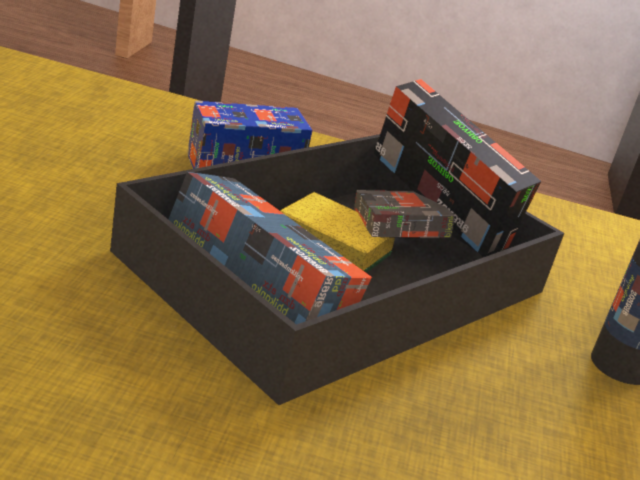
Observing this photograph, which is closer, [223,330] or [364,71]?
[223,330]

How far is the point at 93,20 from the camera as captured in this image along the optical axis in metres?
3.79

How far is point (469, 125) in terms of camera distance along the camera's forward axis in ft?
3.14

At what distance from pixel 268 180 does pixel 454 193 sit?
7.89 inches

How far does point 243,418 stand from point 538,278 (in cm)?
39.5

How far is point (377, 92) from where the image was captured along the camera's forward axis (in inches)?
146.18

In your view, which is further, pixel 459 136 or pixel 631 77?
pixel 631 77

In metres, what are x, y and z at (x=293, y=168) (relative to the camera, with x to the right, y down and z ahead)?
(-0.029, -0.079, 1.003)

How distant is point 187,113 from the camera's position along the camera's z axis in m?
1.22

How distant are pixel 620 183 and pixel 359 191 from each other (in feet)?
7.77

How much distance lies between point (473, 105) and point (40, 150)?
277.2 cm

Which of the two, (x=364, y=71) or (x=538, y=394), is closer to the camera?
(x=538, y=394)

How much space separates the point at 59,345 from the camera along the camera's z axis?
748mm

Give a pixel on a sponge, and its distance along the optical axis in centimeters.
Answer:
(340, 230), 94.4 centimeters

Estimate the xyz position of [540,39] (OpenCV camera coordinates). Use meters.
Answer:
(0.833, -0.758, 3.429)

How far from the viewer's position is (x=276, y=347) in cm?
72.2

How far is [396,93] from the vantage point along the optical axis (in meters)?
0.98

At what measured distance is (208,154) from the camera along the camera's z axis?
104.6cm
